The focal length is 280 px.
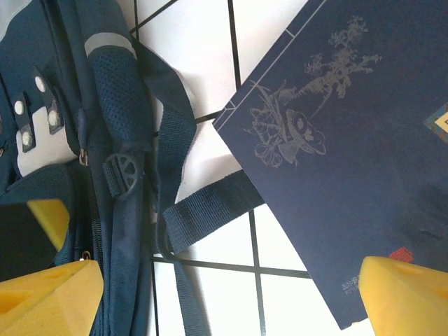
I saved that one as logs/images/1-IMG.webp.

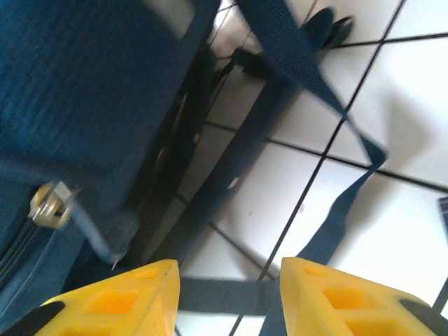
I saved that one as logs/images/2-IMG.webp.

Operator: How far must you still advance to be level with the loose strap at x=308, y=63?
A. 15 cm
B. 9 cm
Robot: B
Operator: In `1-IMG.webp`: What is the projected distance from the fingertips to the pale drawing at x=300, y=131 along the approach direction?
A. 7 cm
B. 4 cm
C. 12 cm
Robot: A
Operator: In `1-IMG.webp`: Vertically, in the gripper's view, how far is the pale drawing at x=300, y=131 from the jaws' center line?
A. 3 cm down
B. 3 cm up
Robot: B
